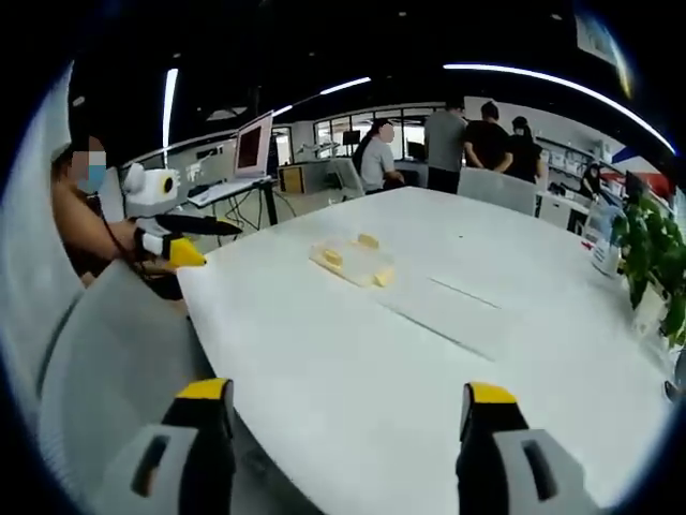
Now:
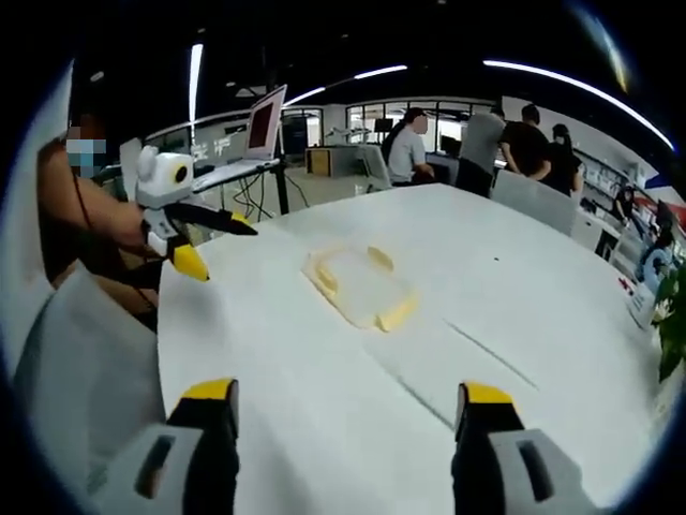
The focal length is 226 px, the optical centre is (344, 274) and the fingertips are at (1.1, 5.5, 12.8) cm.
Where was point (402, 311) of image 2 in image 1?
[391, 272]
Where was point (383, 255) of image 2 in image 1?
[371, 239]
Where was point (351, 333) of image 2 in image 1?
[356, 290]
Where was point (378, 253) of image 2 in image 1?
[367, 238]
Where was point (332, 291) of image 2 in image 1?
[337, 265]
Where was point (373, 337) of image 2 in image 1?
[373, 291]
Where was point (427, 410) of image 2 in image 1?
[422, 327]
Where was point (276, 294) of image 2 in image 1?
[292, 274]
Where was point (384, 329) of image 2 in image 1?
[381, 285]
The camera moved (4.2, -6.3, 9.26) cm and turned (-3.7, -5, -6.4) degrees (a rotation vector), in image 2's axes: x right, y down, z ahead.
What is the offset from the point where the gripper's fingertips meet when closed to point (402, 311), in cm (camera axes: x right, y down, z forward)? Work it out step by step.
In image 1: (391, 272)
Lens distortion: small
With the camera's turn undone = (391, 272) rotated by (3.7, 5, 6.4) degrees = (413, 264)
Parallax in y = 264 − 311 = -47 px
Pixels from centre = 264 − 274 = -10 px
Depth = (focal length × move down − pixels from centre × move ahead) / parallax = (226 × (-6.3) − (-10) × 9.26) / (-47) = (-1423.8 − (-92.6)) / (-47) = -1331.2 / (-47) = 28.3 cm
Right of the camera ≈ 7.5 cm
Down from the camera ≈ 4.7 cm
From the fingertips = (right, down, depth) − fingertips = (7.5, 4.7, 28.3) − (1.1, 5.5, 12.8) = (6.4, -0.8, 15.5) cm
Would closing now pinch that exact spot? no
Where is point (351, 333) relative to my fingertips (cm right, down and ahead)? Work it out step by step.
In image 1: (356, 290)
Lens distortion: small
With the camera's turn undone = (356, 290) rotated by (3.7, 5, 6.4) degrees = (375, 278)
Parallax in y = 278 − 333 = -55 px
Pixels from centre = 278 − 274 = 4 px
Depth = (focal length × move down − pixels from centre × move ahead) / parallax = (226 × (-6.3) − 4 × 9.26) / (-55) = (-1423.8 − 37.04) / (-55) = -1460.84 / (-55) = 26.6 cm
Right of the camera = (x − centre x) × depth / focal length = (351 − 344) × 26.6 / 226 = 0.8 cm
Down from the camera = (y − centre y) × depth / focal length = (333 − 274) × 26.6 / 226 = 6.9 cm
From the fingertips = (right, down, depth) − fingertips = (0.8, 6.9, 26.6) − (1.1, 5.5, 12.8) = (-0.3, 1.4, 13.8) cm
Would closing now pinch that exact spot? no
